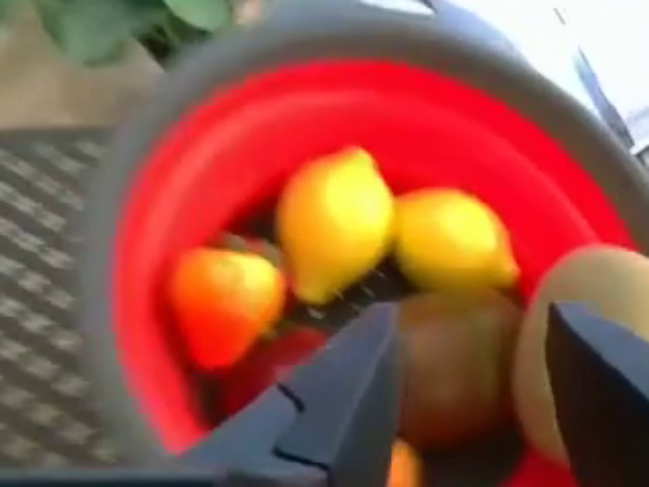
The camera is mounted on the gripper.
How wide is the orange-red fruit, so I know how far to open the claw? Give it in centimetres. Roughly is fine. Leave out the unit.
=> 3
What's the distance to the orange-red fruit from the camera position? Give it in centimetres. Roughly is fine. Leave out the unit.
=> 20
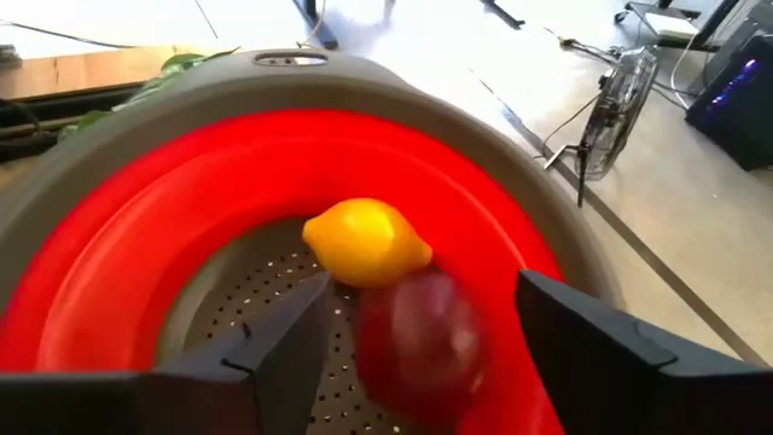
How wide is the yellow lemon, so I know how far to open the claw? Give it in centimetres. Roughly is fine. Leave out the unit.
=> 4
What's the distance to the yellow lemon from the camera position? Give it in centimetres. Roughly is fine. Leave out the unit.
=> 17
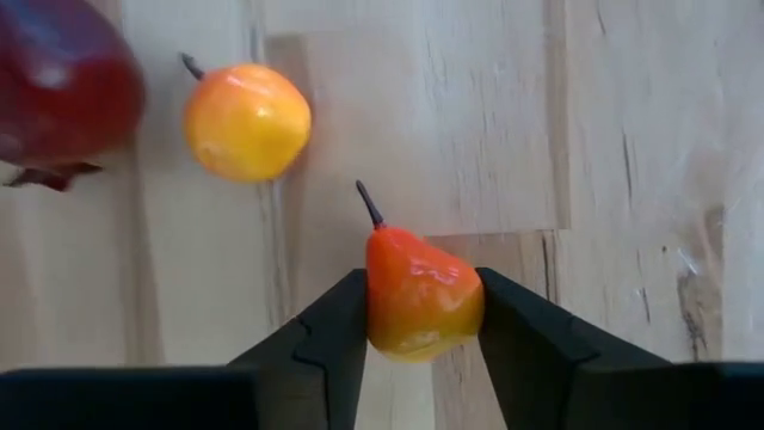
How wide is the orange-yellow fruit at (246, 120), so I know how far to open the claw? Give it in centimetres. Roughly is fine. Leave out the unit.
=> 3
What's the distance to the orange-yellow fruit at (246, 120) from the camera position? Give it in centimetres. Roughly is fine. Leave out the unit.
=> 9
